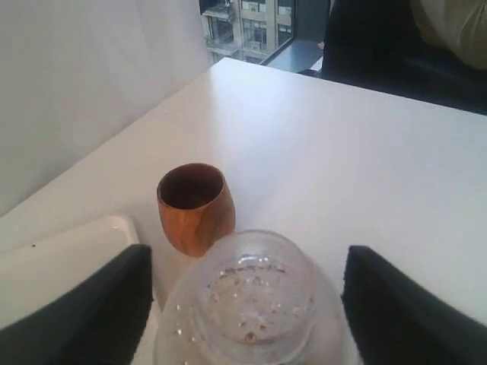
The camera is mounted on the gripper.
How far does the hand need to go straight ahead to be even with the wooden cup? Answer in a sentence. It's 21.1cm.
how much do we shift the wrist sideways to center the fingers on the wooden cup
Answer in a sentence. My estimate is 3.5cm left.
